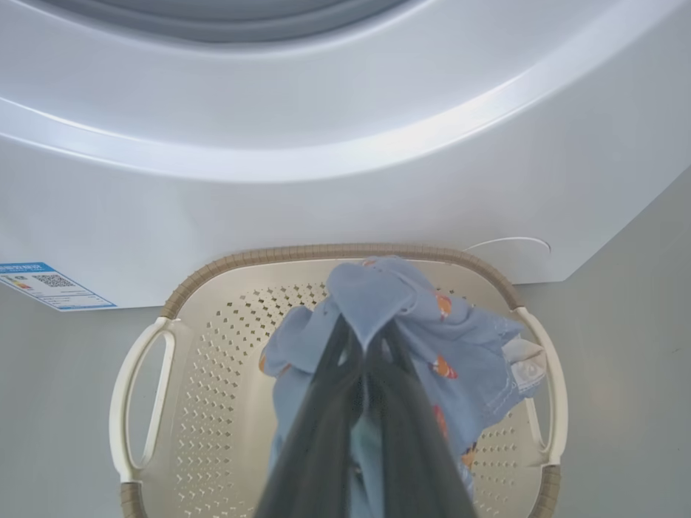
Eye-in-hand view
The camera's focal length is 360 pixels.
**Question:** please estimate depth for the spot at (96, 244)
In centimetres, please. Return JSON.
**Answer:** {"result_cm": 29}

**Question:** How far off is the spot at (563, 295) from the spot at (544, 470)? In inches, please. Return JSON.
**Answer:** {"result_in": 9}

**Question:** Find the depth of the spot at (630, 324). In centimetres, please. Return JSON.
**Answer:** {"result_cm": 37}

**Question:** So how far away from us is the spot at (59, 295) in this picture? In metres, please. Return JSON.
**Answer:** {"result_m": 0.37}

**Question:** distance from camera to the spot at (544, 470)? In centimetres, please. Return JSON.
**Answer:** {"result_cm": 23}

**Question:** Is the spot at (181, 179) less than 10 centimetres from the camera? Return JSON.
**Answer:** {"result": false}

